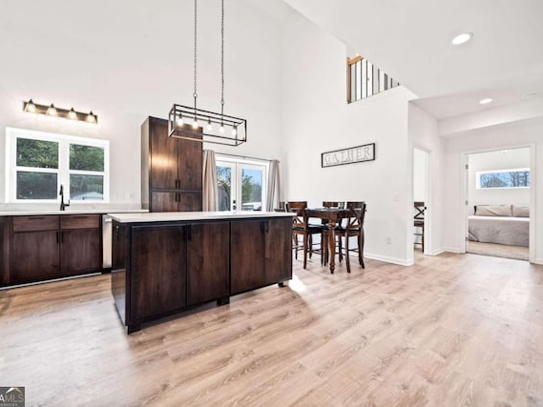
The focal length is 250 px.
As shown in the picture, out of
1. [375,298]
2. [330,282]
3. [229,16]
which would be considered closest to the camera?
[375,298]

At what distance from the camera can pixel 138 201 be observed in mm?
4267

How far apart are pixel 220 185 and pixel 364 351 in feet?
14.5

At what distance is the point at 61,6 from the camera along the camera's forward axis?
3.64 metres

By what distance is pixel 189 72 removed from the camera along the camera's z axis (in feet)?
16.0

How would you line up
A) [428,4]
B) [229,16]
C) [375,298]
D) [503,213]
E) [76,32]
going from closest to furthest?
[428,4]
[375,298]
[76,32]
[229,16]
[503,213]

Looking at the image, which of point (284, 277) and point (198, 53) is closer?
point (284, 277)

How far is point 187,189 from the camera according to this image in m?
4.35

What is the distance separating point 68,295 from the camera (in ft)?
8.84

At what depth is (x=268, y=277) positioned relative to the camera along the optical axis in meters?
2.76

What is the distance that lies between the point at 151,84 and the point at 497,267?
6.49 metres

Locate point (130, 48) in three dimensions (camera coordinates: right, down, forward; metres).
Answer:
(-2.44, -2.68, 4.22)

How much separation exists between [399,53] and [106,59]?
4.36m

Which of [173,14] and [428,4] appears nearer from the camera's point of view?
[428,4]

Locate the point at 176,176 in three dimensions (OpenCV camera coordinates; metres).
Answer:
(-1.65, -0.46, 4.22)

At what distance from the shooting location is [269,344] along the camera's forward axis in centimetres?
176

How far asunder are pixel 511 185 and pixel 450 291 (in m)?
6.31

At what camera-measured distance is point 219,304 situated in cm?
243

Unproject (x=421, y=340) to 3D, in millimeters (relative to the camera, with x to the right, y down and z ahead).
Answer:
(1096, 1008, 1818)

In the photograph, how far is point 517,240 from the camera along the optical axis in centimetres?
543

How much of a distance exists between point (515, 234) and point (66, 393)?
7.67 m

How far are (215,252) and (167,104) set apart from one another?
11.7 ft
